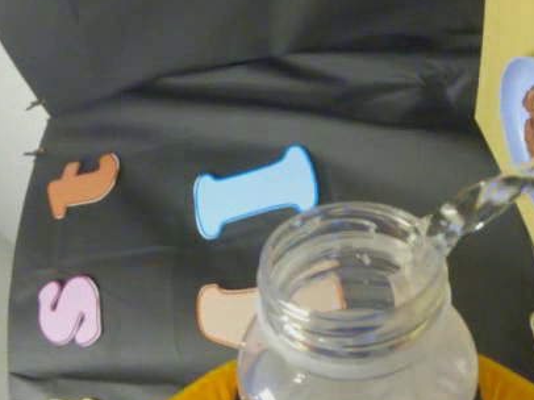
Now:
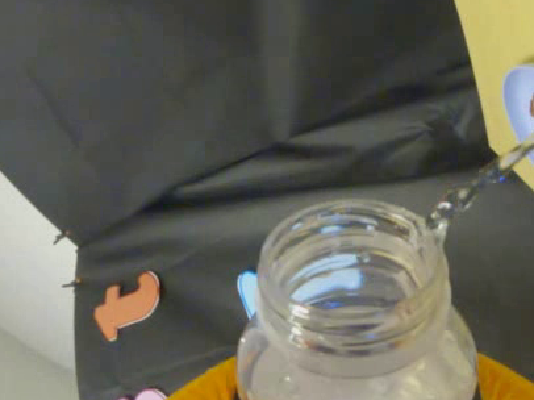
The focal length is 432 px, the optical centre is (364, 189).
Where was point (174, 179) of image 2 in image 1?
[161, 69]
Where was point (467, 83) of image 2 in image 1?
[472, 51]
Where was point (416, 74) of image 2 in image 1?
[426, 27]
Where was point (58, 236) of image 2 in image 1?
[33, 102]
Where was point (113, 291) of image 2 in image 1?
[73, 167]
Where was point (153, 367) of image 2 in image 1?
[91, 254]
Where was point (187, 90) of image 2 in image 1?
out of view
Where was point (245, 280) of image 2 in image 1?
[202, 184]
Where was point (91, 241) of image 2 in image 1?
[64, 113]
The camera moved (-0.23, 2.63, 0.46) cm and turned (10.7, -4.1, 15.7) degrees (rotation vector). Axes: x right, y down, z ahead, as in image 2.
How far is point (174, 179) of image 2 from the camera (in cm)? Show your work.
Match in image 1: (161, 69)
Lens distortion: too large to triangulate
Depth ≈ 130.1 cm
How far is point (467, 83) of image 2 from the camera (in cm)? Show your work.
Match in image 1: (472, 51)
Lens distortion: too large to triangulate
Depth ≈ 107.7 cm
